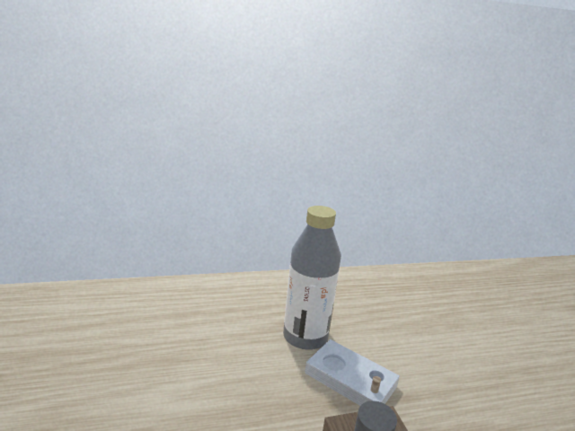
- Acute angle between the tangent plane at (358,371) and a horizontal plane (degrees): 0
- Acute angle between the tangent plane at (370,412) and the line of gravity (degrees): 90
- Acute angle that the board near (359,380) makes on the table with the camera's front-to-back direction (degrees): 56
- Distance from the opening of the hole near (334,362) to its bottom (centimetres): 0.4
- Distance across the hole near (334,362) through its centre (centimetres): 2.4
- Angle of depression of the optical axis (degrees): 24
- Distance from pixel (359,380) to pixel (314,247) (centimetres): 14.0
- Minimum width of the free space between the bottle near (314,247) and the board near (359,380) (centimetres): 0.8
